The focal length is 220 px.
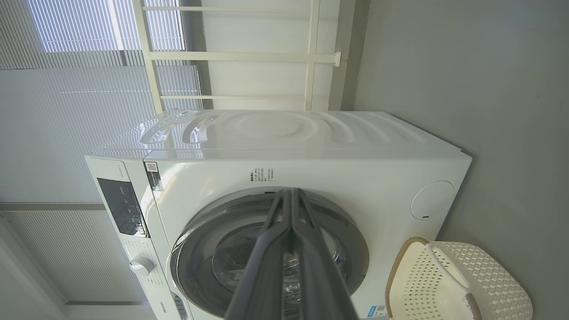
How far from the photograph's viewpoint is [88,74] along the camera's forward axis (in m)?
1.10

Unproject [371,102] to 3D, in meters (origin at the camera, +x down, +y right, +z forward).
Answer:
(-0.237, 0.371, 0.906)

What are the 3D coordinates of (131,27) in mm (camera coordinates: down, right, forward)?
(-645, -741, 1032)

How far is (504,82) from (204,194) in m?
0.59

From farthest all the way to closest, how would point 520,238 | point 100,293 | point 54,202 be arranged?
point 100,293 → point 54,202 → point 520,238

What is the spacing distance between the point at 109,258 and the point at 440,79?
7.554ft

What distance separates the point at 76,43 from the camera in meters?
1.04

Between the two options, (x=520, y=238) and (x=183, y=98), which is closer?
(x=520, y=238)

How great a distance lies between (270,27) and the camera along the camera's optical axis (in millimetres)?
1027

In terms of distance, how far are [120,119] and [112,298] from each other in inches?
67.16

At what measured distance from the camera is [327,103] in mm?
1207

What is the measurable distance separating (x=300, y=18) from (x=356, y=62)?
1.120ft

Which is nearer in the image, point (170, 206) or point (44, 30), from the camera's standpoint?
point (170, 206)

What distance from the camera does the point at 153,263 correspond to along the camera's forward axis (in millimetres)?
470

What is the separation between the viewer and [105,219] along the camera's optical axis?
1.50 metres

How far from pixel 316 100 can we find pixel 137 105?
980 mm

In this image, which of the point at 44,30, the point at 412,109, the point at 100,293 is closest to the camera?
the point at 412,109

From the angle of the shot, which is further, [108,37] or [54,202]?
[54,202]

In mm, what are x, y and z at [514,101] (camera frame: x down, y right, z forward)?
(-103, 412, 366)

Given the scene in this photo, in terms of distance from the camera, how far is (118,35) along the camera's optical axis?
1.04 m

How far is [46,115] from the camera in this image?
116.5 centimetres

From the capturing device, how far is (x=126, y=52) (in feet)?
3.52

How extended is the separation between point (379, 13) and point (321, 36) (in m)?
0.32
